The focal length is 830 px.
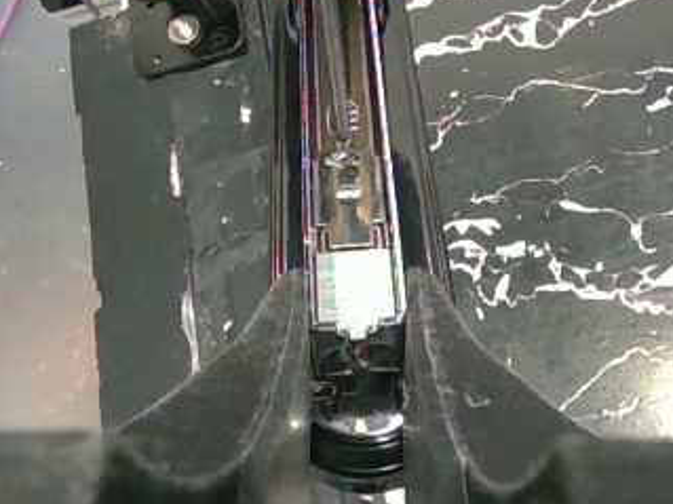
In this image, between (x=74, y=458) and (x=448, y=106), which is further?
(x=448, y=106)

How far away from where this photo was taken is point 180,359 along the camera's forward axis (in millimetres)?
441

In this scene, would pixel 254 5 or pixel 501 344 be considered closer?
pixel 501 344

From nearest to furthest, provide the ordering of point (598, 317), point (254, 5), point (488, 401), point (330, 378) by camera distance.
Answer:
point (488, 401), point (330, 378), point (598, 317), point (254, 5)

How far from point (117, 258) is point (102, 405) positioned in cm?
8.0

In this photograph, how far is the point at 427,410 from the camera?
8.8 cm

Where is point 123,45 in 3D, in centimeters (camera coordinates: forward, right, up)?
(51.0, -13.2, 12.9)

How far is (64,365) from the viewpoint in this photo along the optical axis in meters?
0.46

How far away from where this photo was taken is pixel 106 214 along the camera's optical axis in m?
0.48

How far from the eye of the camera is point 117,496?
0.04 m

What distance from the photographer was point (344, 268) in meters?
0.13

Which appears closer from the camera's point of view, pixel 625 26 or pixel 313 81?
pixel 313 81

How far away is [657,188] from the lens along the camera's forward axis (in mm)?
402

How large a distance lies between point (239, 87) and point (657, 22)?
0.776 ft

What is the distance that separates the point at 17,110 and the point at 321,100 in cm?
43.1

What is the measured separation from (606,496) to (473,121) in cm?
41.7

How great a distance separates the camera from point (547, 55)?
43.7 centimetres

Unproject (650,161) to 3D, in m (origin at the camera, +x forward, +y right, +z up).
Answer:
(0.407, 0.158, 0.046)

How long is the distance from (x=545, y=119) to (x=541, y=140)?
0.01 metres

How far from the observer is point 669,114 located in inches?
16.20

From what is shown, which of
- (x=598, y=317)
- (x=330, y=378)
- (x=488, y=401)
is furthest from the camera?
(x=598, y=317)

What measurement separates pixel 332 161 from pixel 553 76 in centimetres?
32.7

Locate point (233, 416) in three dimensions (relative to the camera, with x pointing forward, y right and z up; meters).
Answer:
(0.085, -0.010, -0.016)
